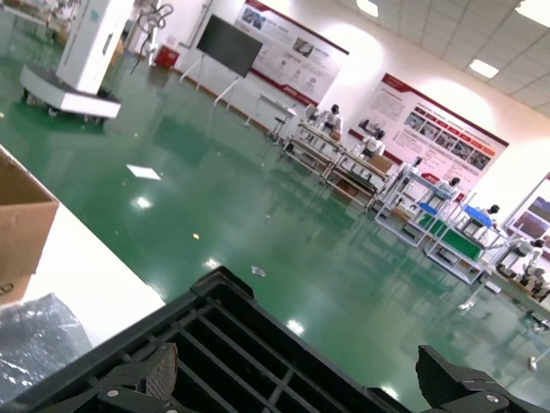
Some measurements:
* **pixel (176, 191) observed depth:** 9.6 feet
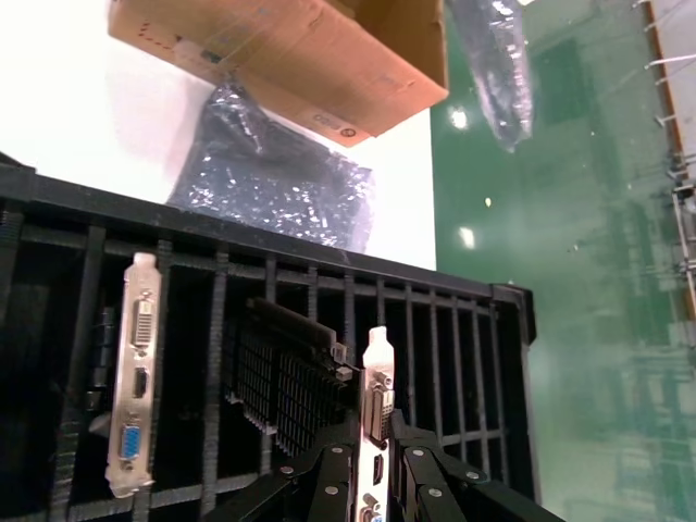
* **pixel (77, 351) observed depth:** 0.7 feet
